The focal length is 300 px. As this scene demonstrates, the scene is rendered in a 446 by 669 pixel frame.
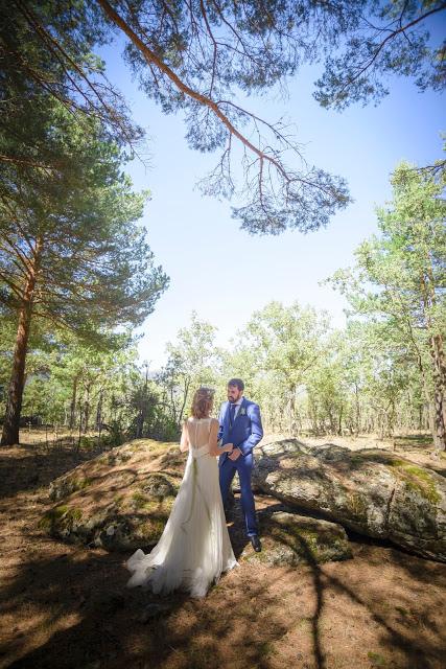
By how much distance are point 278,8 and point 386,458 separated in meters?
8.35

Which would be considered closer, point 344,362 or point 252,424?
point 252,424

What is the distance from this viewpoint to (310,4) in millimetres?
5188

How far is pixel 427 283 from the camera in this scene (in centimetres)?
1627

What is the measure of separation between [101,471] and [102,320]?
24.9ft

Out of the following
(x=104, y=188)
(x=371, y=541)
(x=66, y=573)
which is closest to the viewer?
(x=66, y=573)

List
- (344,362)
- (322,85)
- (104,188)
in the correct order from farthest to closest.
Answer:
(344,362) > (104,188) > (322,85)

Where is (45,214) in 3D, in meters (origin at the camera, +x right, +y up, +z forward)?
(-5.06, 3.41, 8.62)

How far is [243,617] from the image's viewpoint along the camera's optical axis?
3348mm

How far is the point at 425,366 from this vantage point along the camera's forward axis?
661 inches

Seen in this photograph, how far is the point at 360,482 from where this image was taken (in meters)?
5.09

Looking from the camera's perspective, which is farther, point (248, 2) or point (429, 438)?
point (429, 438)

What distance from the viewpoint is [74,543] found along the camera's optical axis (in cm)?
495

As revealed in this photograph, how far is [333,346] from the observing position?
3156cm

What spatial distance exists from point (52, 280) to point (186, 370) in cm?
2590

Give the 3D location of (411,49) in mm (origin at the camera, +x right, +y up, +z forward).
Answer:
(3526, 5339, 5672)

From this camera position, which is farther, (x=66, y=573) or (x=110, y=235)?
(x=110, y=235)

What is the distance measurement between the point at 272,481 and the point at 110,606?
3.09m

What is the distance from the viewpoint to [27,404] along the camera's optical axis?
25.6m

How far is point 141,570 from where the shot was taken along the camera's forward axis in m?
4.00

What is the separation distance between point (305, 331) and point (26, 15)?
1173 inches

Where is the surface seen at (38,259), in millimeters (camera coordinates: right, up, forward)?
(-7484, 3023, 12242)

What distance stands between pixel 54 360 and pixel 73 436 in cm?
793
